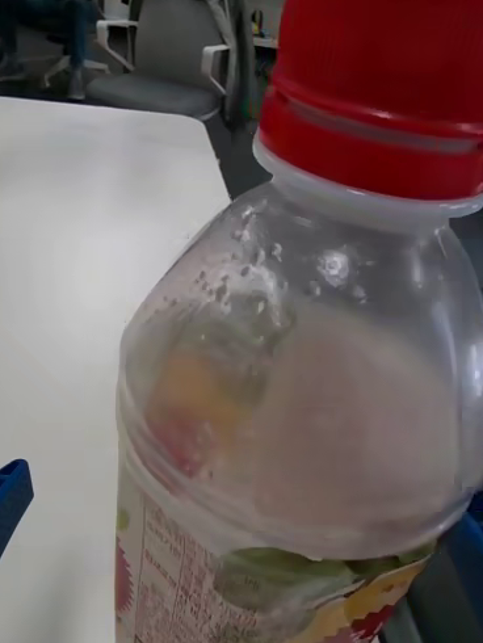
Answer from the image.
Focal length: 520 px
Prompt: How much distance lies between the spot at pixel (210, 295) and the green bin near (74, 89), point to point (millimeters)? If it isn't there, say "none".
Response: none

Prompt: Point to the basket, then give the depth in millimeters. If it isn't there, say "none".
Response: none

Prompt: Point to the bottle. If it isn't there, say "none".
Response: (310, 402)

